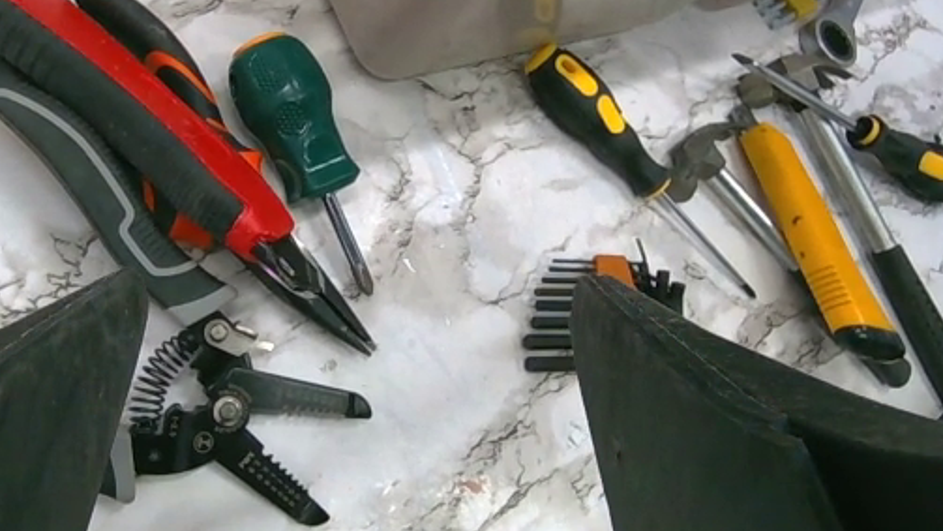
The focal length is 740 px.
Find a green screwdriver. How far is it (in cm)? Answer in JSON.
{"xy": [289, 109], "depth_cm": 25.2}
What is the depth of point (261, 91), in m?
0.252
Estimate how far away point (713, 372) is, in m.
0.091
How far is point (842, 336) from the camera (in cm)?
33.3
